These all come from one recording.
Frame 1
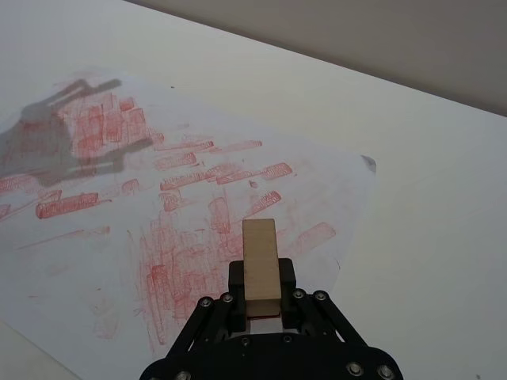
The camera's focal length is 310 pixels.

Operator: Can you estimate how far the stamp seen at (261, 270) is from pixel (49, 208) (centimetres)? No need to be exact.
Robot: 16 centimeters
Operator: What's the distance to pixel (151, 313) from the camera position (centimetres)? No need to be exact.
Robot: 17 centimeters
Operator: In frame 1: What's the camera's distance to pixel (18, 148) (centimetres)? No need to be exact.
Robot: 25 centimeters
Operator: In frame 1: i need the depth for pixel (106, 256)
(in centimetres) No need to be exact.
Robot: 19 centimeters
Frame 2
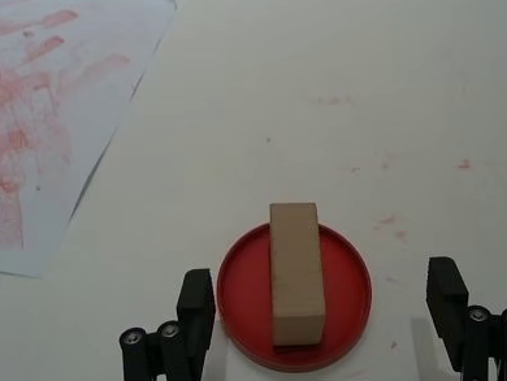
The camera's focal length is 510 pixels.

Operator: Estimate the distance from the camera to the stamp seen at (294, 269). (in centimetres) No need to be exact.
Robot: 19 centimeters
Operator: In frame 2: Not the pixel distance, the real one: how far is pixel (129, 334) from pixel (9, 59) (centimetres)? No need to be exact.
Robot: 21 centimeters
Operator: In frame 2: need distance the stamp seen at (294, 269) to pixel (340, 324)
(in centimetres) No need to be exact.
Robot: 4 centimeters
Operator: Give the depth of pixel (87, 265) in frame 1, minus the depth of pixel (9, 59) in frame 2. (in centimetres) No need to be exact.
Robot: -11 centimeters
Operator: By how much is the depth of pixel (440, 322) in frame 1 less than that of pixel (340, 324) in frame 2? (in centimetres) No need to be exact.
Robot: 4 centimeters
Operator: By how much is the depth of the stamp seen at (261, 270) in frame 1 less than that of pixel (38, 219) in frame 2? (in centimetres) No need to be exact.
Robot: 9 centimeters
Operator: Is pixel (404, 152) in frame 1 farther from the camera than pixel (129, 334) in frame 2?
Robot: Yep
